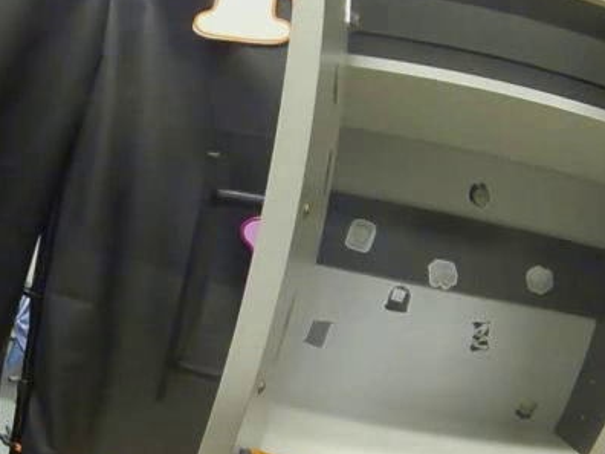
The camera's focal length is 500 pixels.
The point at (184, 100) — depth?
around 817 millimeters

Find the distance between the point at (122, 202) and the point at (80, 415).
around 464 millimeters

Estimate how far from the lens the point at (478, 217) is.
around 725 millimeters

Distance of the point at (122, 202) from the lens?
around 811 millimeters

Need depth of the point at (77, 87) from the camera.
around 793 millimeters

